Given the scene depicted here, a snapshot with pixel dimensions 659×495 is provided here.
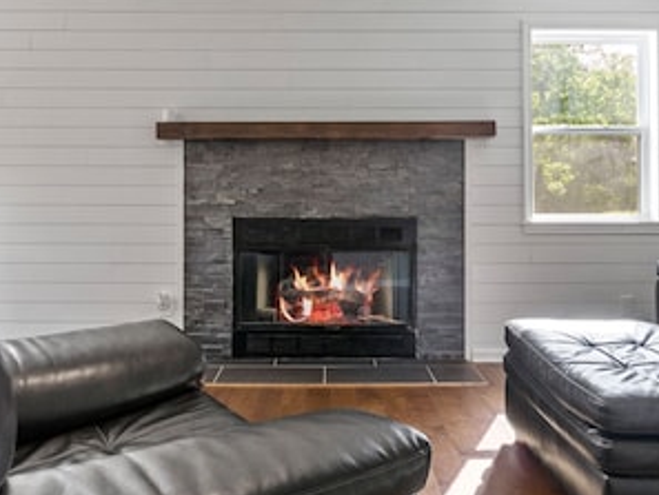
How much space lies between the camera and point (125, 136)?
421 centimetres

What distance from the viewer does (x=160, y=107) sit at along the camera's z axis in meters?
4.18

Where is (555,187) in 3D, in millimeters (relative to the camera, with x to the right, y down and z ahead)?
(1470, -395, 4255)

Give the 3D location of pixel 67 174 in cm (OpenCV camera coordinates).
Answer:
(-164, -47, 423)

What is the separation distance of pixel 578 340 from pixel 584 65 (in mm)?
2377

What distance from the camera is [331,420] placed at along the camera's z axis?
1.23 m

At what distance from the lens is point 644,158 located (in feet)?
13.9

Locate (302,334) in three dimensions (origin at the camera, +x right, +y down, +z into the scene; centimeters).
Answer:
(-16, 52, 422)

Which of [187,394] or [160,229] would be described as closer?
[187,394]

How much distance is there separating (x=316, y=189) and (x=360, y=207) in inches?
11.8

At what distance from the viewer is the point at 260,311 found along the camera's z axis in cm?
430

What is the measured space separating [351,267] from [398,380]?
806mm

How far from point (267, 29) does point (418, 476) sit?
3428mm

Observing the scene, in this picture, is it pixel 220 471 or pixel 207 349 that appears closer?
pixel 220 471

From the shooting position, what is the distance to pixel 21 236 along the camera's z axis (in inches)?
168

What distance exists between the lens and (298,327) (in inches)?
167

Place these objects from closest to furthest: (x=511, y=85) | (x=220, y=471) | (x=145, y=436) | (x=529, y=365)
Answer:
(x=220, y=471) < (x=145, y=436) < (x=529, y=365) < (x=511, y=85)

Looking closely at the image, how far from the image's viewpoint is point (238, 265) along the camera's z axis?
4251 mm

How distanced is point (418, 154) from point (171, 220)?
1.60 meters

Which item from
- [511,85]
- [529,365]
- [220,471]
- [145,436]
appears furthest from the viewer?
[511,85]

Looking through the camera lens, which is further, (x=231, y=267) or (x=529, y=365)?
(x=231, y=267)

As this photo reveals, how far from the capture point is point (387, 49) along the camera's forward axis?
161 inches

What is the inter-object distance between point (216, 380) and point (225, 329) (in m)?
0.49
